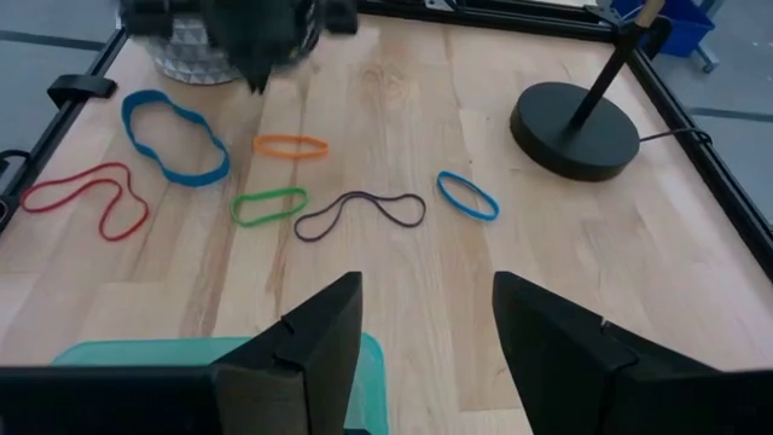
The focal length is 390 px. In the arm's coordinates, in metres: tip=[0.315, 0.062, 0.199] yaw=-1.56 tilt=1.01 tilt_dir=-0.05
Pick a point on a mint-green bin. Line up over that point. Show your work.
Mint-green bin: at (184, 351)
Where the gripper would land: (378, 413)
Gap right in the image ≈ -0.119 m
Gap up in the image ≈ 0.026 m
Image right, in the arm's axes = (cos(yaw), sin(yaw)) = (cos(-1.56), sin(-1.56)) = (0.011, -1.000)
Image up, in the arm's axes = (-sin(yaw), cos(yaw)) = (1.000, 0.011)
Move = gap right * image right + gap up * image up = -0.119 * (0.011, -1.000) + 0.026 * (1.000, 0.011) = (0.025, 0.119) m
New position = tip + move = (0.315, 0.062) + (0.025, 0.119) = (0.340, 0.181) m
Distance to move = sqrt(0.025^2 + 0.119^2) = 0.122 m
Lined up before the move (within 0.02 m)? 0.122 >= 0.02, so no
